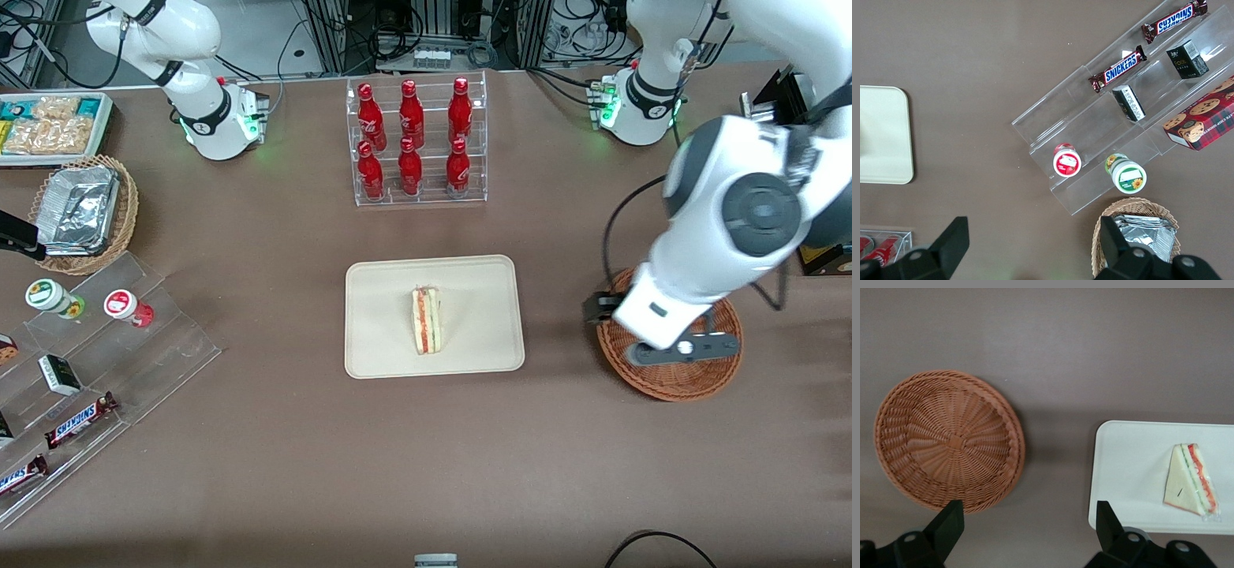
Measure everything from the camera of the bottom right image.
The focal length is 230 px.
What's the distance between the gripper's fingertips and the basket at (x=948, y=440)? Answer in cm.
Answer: 37.4 cm
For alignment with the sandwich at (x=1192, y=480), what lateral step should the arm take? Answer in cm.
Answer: Right 29.8 cm
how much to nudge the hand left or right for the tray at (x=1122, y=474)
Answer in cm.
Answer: Right 17.9 cm
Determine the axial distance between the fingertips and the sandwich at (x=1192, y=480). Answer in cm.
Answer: 26.9 cm
